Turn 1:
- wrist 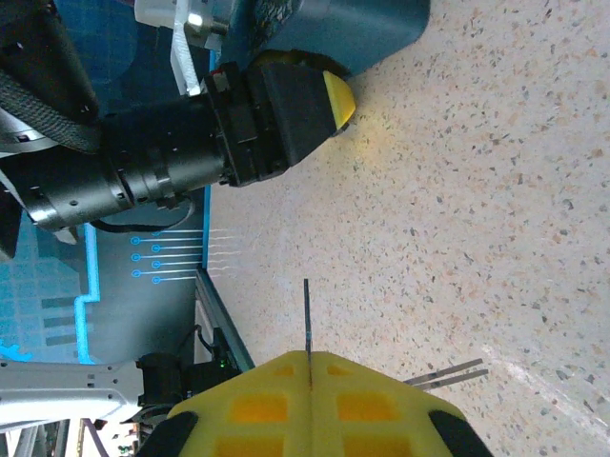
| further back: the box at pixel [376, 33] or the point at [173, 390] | The point at [173, 390] |
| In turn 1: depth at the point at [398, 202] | 9 in |
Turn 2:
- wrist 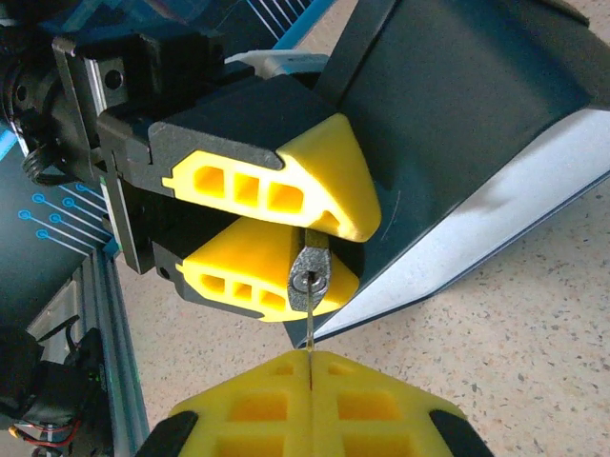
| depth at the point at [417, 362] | 10 in |
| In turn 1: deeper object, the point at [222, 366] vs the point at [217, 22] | The point at [222, 366] |
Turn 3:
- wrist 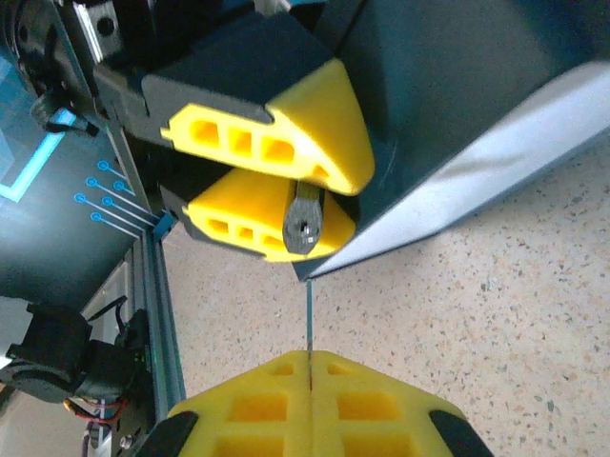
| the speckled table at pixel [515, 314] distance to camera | 8 in |
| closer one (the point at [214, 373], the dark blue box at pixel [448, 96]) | The dark blue box at pixel [448, 96] |
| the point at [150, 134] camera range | 5 in |
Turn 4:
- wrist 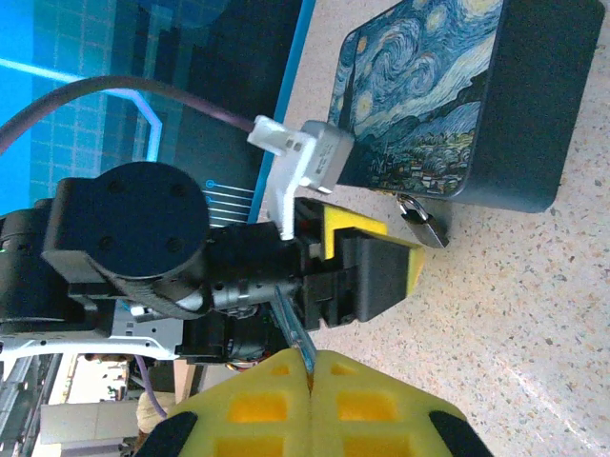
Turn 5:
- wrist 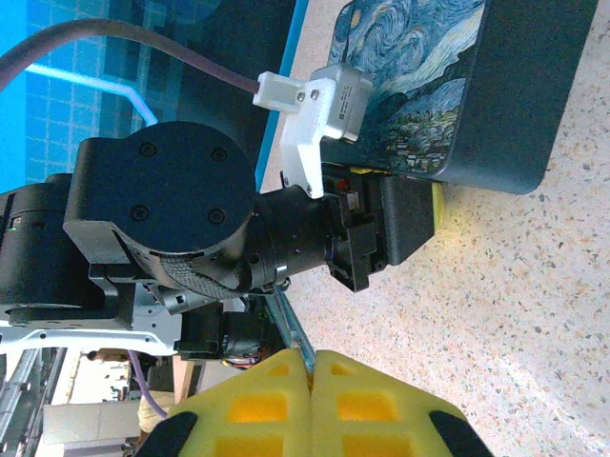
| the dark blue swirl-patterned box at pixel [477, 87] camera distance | 7 in |
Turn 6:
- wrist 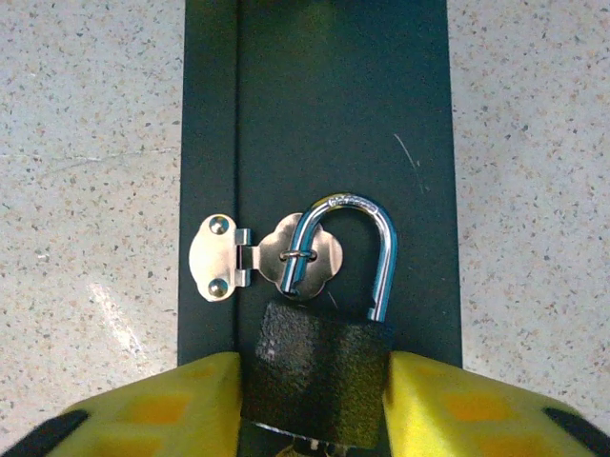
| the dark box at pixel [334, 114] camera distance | 4 in |
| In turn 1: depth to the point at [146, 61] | 26 in |
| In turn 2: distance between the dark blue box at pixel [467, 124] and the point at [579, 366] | 7 in |
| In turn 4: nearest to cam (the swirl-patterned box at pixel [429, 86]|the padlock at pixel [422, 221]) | The swirl-patterned box |
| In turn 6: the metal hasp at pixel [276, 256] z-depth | 4 in |
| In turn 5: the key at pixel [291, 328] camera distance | 20 in |
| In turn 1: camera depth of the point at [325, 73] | 9 in |
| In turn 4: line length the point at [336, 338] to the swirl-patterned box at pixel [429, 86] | 11 in |
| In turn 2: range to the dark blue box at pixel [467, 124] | 4 in |
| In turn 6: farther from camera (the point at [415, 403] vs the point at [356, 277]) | The point at [356, 277] |
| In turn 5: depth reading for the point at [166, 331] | 19 in |
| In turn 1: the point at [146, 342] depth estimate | 33 in |
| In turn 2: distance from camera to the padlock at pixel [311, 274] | 5 in |
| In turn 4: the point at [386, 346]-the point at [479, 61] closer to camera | The point at [479, 61] |
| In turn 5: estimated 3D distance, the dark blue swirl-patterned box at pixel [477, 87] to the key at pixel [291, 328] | 16 in |
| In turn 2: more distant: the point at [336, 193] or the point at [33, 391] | The point at [33, 391] |
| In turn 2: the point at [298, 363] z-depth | 3 in |
